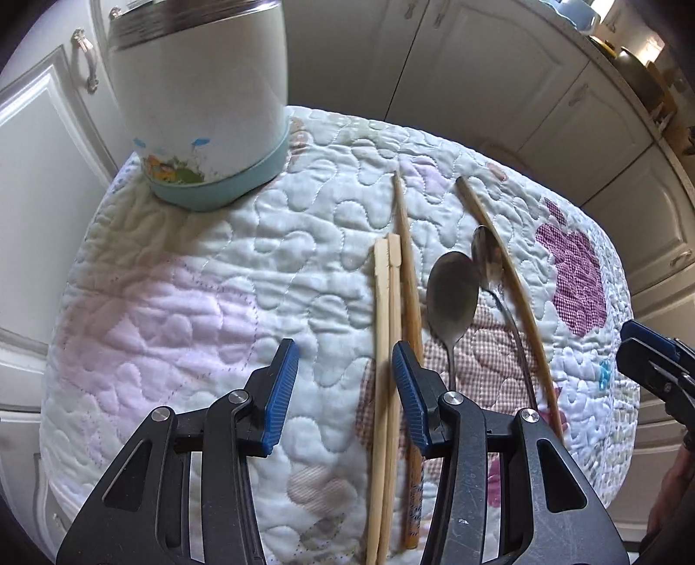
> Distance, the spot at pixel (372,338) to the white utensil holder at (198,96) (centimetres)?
14.2 cm
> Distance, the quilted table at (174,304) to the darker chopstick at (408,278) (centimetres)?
12.9 cm
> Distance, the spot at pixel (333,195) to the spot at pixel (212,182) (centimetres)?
7.5 cm
